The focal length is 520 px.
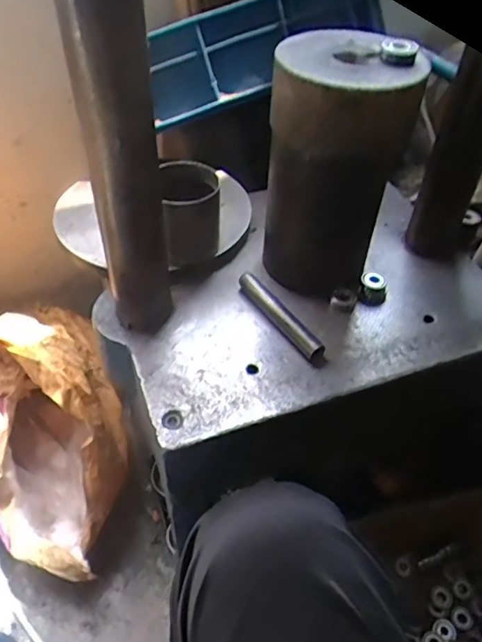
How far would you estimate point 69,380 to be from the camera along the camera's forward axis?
738mm

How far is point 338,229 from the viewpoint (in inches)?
23.00

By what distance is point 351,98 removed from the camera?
455mm

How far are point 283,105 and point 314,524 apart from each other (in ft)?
1.233

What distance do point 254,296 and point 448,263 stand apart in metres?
0.256

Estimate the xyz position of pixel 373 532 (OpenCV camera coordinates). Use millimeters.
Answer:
(215, 343, 845)

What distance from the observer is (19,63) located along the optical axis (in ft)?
2.707

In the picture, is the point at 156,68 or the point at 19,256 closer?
the point at 156,68

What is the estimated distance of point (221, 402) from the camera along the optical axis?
0.525m

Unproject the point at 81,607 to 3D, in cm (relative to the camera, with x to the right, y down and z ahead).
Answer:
(-24.1, 43.3, 78.6)

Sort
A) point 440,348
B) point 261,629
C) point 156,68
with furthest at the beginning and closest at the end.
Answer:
point 156,68 > point 440,348 > point 261,629

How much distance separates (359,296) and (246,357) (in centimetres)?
16.5

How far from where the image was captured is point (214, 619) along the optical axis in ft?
1.182

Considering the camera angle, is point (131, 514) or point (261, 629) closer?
point (261, 629)

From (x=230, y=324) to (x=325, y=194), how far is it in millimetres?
176

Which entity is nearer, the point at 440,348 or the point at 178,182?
the point at 440,348

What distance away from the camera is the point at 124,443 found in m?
0.872

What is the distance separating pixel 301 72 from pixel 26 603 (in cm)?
81.4

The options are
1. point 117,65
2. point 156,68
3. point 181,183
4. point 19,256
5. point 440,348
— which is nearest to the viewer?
point 117,65

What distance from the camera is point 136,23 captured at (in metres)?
0.380

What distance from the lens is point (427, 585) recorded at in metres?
0.795

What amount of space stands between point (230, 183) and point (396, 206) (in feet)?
0.791

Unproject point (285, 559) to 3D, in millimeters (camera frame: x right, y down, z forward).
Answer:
(31, 166, 363)
